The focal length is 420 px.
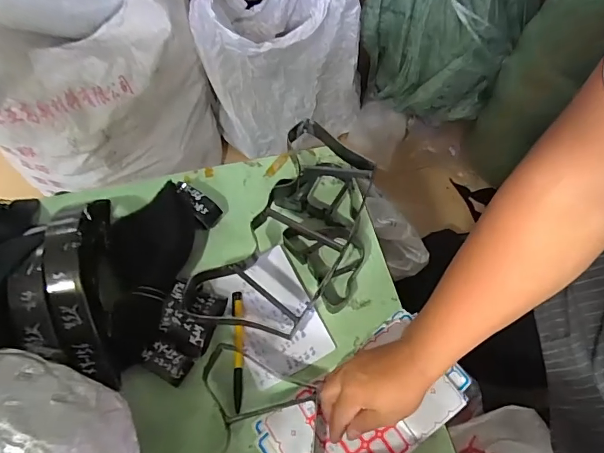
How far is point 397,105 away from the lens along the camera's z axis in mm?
1455

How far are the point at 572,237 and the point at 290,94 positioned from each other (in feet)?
3.87

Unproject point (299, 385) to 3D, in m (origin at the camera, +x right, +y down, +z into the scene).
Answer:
(-0.002, 0.185, 0.500)

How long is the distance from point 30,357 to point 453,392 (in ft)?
1.37

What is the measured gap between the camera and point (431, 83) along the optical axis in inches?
52.22

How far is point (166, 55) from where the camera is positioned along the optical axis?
1.10 m

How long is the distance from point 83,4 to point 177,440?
1156 millimetres

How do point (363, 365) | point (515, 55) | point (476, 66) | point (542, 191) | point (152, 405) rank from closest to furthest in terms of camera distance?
point (542, 191) → point (363, 365) → point (152, 405) → point (515, 55) → point (476, 66)

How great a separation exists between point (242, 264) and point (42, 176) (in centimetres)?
93.1

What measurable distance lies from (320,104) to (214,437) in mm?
1159

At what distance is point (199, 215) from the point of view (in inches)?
22.62

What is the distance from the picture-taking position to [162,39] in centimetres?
106.1

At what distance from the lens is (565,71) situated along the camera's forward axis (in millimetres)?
1073

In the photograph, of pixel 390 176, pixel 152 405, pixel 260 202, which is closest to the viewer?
pixel 152 405

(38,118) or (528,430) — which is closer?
(528,430)

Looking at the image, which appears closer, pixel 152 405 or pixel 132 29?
pixel 152 405

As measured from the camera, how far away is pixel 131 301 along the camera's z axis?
518mm

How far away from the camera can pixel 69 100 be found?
105.3 centimetres

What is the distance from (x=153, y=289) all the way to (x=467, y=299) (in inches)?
13.97

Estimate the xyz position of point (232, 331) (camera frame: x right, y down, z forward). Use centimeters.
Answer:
(-8.4, 12.8, 52.9)

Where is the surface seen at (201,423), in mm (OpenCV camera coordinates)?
(-112, 221, 492)

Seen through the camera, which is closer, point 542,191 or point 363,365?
point 542,191

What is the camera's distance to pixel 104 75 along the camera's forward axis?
1062mm
